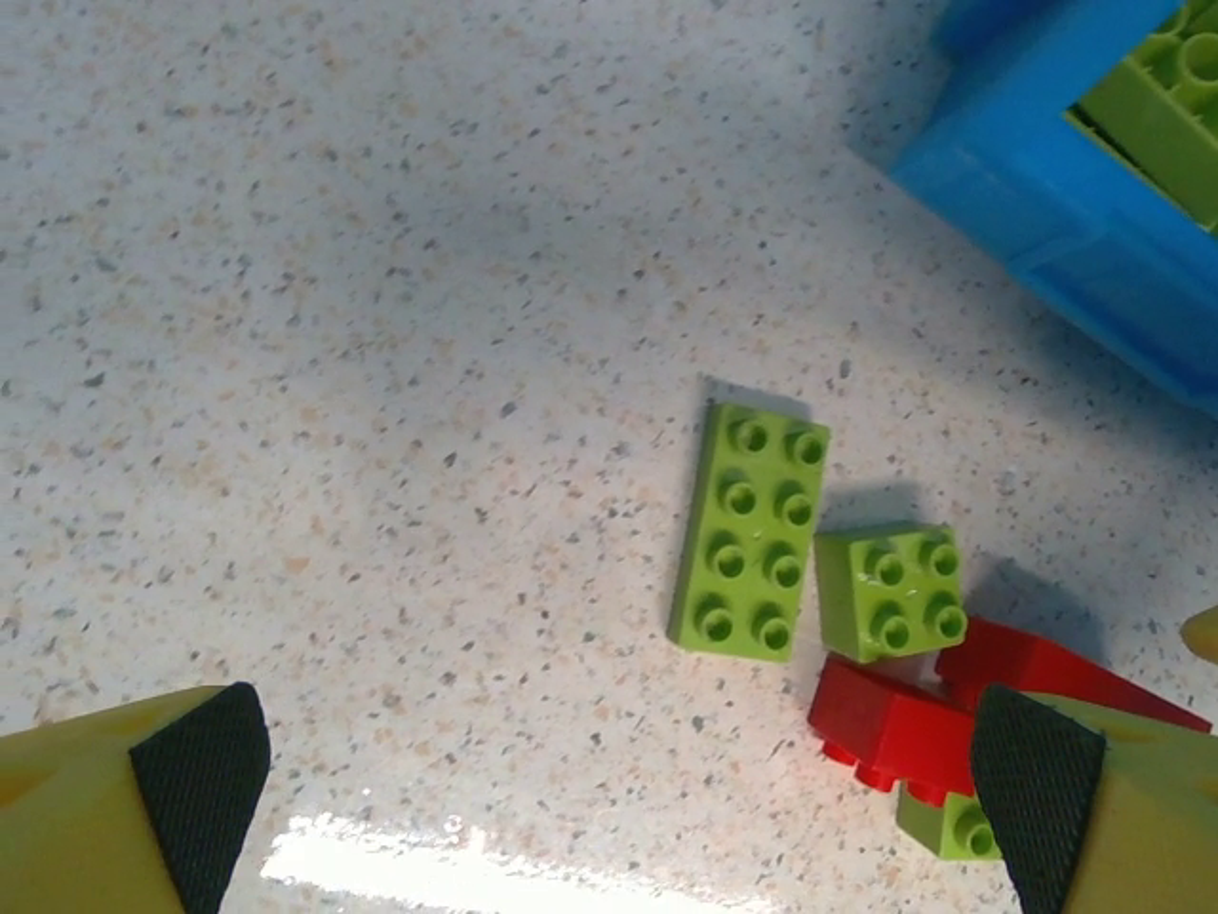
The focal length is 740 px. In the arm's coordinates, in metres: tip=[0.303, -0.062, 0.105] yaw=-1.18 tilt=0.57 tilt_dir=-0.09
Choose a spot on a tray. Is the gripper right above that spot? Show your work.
Tray: at (1038, 191)
Going straight down, the gripper lands at: (513, 602)
Gap right in the image ~ 0.110 m
Gap up in the image ~ 0.095 m
Image right, in the arm's axes = (cos(yaw), sin(yaw)) = (cos(-1.18), sin(-1.18)) = (0.381, -0.925)
Image up, in the arm's axes = (-sin(yaw), cos(yaw)) = (0.925, 0.381)
Move = gap right * image right + gap up * image up = 0.110 * (0.381, -0.925) + 0.095 * (0.925, 0.381) = (0.130, -0.066) m
New position = tip + move = (0.303, -0.062) + (0.130, -0.066) = (0.433, -0.128) m
Length of the move = sqrt(0.130**2 + (-0.066)**2) = 0.146 m
Lined up (within 0.02 m)? 0.146 >= 0.02, so no
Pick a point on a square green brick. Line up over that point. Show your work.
Square green brick: at (889, 593)
Going straight down, the gripper lands at: (513, 602)
Gap right in the image ~ 0.094 m
Gap up in the image ~ 0.001 m
Image right, in the arm's axes = (cos(yaw), sin(yaw)) = (cos(-1.18), sin(-1.18)) = (0.381, -0.925)
Image up, in the arm's axes = (-sin(yaw), cos(yaw)) = (0.925, 0.381)
Move = gap right * image right + gap up * image up = 0.094 * (0.381, -0.925) + 0.001 * (0.925, 0.381) = (0.037, -0.087) m
New position = tip + move = (0.303, -0.062) + (0.037, -0.087) = (0.340, -0.149) m
Length of the move = sqrt(0.037**2 + (-0.087)**2) = 0.095 m
Lined up before the move (within 0.02 m)? 0.095 >= 0.02, so no
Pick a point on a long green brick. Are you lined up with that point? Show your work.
Long green brick: at (752, 532)
Going straight down, the gripper lands at: (513, 602)
Gap right in the image ~ 0.059 m
Gap up in the image ~ 0.018 m
Image right, in the arm's axes = (cos(yaw), sin(yaw)) = (cos(-1.18), sin(-1.18)) = (0.381, -0.925)
Image up, in the arm's axes = (-sin(yaw), cos(yaw)) = (0.925, 0.381)
Move = gap right * image right + gap up * image up = 0.059 * (0.381, -0.925) + 0.018 * (0.925, 0.381) = (0.039, -0.048) m
New position = tip + move = (0.303, -0.062) + (0.039, -0.048) = (0.342, -0.110) m
Length of the move = sqrt(0.039**2 + (-0.048)**2) = 0.062 m
Lined up (within 0.02 m)? 0.062 >= 0.02, so no
